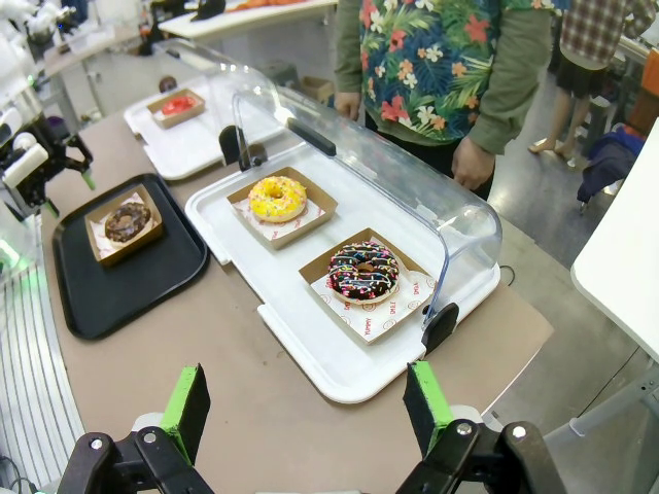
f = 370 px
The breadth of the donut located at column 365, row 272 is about 89 mm.
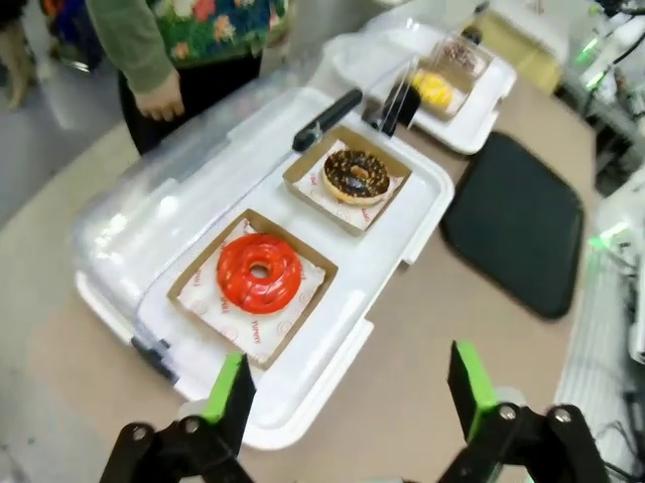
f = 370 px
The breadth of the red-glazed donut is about 91 mm.
